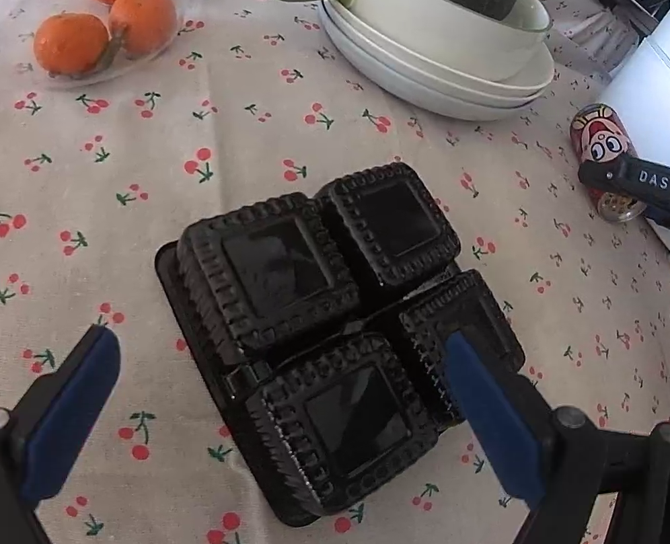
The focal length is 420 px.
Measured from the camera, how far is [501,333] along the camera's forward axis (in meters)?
0.150

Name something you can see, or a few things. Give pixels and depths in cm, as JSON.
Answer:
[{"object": "black tray", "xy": [333, 327], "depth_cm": 13.1}]

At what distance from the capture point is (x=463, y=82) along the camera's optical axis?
202 mm

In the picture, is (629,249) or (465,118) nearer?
(465,118)

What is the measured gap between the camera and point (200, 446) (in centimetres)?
12.6

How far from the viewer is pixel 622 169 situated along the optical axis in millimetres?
198

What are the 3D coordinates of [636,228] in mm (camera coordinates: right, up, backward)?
(270, 27, -295)

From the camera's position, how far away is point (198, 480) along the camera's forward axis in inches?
4.78

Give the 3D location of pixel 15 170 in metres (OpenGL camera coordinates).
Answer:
(-0.135, 0.039, -0.133)

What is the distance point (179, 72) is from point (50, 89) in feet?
0.229

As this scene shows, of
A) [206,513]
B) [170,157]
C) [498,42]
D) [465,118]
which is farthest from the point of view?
[465,118]

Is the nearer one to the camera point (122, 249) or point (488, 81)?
point (122, 249)

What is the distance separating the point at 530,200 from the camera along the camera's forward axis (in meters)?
0.238

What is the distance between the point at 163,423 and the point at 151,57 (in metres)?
0.182

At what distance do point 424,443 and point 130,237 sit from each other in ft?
0.422

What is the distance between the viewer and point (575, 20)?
1.147ft

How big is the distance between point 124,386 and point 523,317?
0.189 metres

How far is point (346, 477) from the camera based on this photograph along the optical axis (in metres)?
0.110
